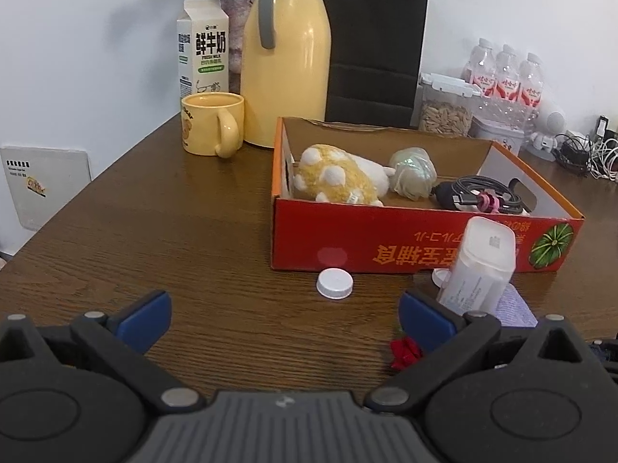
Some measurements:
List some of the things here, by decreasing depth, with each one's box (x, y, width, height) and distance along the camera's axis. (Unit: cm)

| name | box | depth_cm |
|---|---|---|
| white plastic bottle | [465, 38, 31, 58] | 63.4 |
| white plastic bottle | [494, 44, 26, 57] | 62.5 |
| clear water bottle | [461, 38, 31, 45] | 61.3 |
| white plastic bottle | [518, 53, 26, 54] | 61.3 |
| clear plastic food container | [418, 74, 63, 62] | 59.1 |
| yellow mug | [181, 92, 63, 66] | 48.4 |
| orange and white plush toy | [294, 144, 97, 62] | 33.6 |
| coiled black cable | [433, 175, 91, 40] | 33.0 |
| white round cap | [431, 269, 20, 19] | 29.5 |
| white round cap | [316, 268, 37, 32] | 28.5 |
| red cardboard box | [271, 118, 313, 155] | 28.3 |
| white plastic bottle | [437, 216, 79, 99] | 20.1 |

